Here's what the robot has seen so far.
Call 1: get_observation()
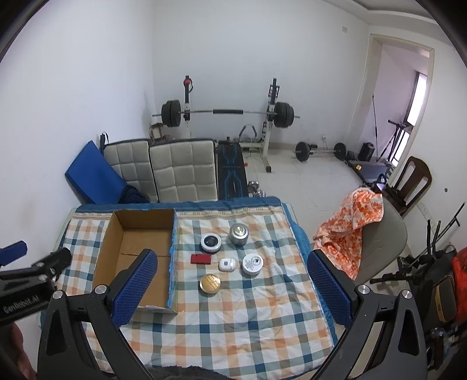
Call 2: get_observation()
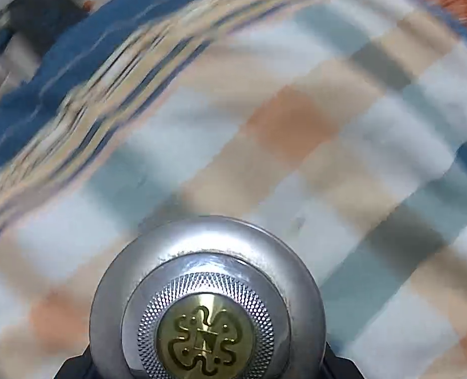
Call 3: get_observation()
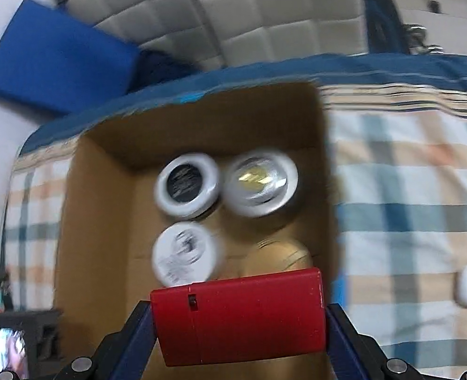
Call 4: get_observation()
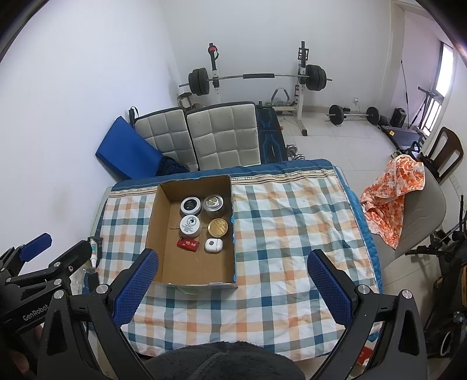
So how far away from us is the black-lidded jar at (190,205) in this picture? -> around 24.7 inches
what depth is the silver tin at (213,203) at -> around 23.1 inches
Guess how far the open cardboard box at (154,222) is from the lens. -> around 21.2 inches
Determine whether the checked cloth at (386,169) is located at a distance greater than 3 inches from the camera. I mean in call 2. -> yes
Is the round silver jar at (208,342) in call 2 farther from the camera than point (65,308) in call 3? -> no
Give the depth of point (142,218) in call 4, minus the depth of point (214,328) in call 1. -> 8.9 inches
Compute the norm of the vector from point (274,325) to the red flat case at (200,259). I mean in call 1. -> around 13.2 inches
